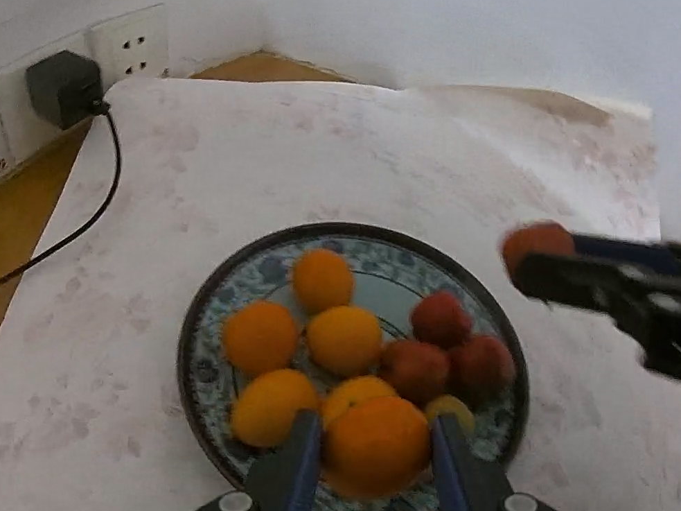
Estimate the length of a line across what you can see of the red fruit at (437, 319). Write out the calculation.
Physical span: about 2.9 cm
Opposite edges: (423, 299), (456, 345)
Span in pixels = sqrt((456 - 423)^2 + (345 - 299)^2) = 57 px
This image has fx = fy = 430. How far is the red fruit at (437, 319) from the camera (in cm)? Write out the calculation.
Distance = focal length * physical span / span in pixels = 430 * 2.9 / 57 = 21.9 cm
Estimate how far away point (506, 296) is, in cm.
27.4
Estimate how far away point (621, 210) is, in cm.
36.4
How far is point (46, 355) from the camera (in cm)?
17.7
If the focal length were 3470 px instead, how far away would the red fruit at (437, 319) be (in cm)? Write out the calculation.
Distance = focal length * physical span / span in pixels = 3470 * 2.9 / 57 = 176.5 cm
